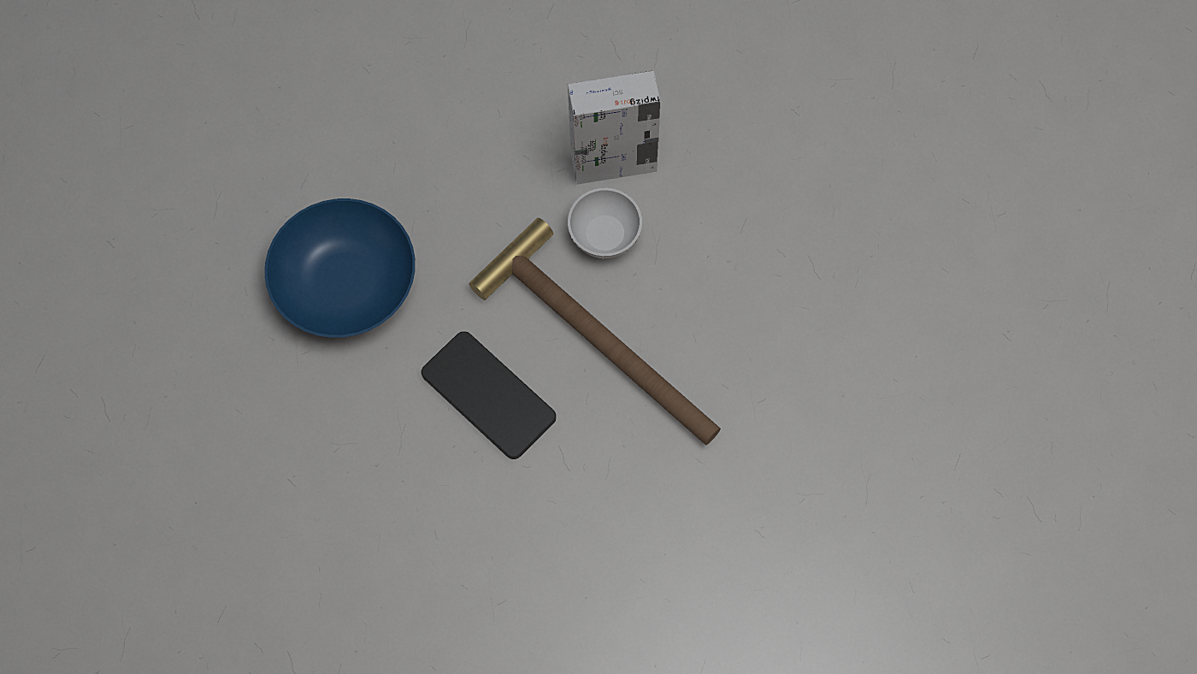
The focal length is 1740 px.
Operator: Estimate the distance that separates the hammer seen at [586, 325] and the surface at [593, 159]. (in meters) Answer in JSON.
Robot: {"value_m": 0.19}
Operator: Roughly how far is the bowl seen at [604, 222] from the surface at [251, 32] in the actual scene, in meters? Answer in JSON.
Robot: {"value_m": 0.49}
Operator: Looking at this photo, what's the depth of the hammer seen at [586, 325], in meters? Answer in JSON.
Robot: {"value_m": 1.93}
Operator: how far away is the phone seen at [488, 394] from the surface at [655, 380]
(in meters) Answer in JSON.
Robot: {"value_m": 0.18}
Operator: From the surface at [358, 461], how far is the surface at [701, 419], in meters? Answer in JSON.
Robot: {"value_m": 0.38}
